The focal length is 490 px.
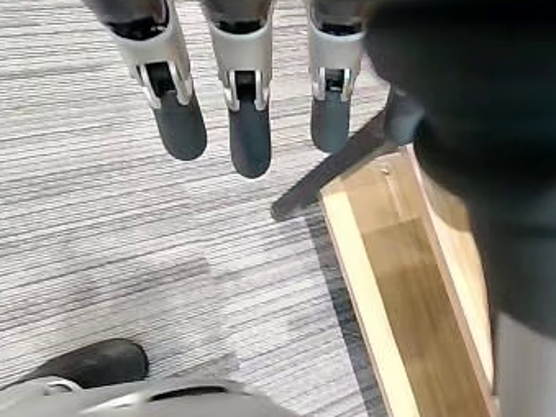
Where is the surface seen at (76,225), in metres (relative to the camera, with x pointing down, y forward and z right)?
(0.019, 0.543, -0.219)

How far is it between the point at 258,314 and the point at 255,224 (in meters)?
0.11

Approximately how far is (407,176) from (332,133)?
15.91 inches

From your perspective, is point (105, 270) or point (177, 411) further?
point (105, 270)

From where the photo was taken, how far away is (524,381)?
6.5 cm

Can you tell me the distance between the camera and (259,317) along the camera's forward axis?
585 mm

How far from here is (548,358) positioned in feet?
0.20

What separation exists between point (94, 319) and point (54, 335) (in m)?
0.04

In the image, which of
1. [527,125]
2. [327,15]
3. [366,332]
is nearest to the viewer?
[527,125]

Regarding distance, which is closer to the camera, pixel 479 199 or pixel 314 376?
pixel 479 199

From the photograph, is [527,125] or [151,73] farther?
[151,73]

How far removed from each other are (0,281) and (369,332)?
0.39 metres

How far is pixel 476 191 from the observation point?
56 millimetres

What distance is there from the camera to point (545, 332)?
5.9 cm

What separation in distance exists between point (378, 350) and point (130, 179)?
0.34 m

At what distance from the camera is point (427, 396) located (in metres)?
0.51

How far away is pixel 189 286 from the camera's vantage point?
566mm

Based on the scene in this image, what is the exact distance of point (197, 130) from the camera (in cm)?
16.2

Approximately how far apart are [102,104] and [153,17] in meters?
0.49

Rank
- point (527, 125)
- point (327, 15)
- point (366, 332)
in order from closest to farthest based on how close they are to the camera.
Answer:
point (527, 125), point (327, 15), point (366, 332)

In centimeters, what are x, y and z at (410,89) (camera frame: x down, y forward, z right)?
(-1.4, 5.7, 1.5)

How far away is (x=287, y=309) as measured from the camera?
59.8cm

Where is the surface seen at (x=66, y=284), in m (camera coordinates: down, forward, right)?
(0.081, 0.528, -0.224)
